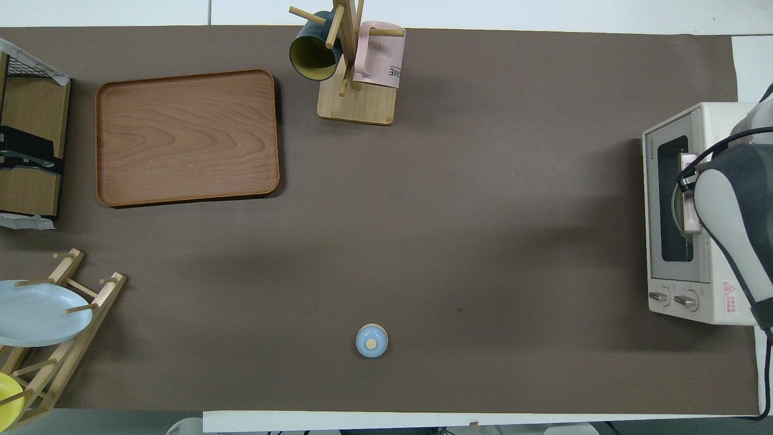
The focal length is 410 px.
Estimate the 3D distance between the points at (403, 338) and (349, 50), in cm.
55.5
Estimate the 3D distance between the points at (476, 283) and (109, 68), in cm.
90.2
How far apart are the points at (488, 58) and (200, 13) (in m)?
0.629
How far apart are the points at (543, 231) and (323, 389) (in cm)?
55.0
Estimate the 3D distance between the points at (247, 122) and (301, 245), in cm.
28.1
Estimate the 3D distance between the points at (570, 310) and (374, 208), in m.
0.454
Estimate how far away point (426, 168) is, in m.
0.861
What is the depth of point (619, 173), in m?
0.859
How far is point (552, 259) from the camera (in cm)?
84.7
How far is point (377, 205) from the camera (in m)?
0.853
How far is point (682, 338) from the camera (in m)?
0.838
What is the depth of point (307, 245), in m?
0.847
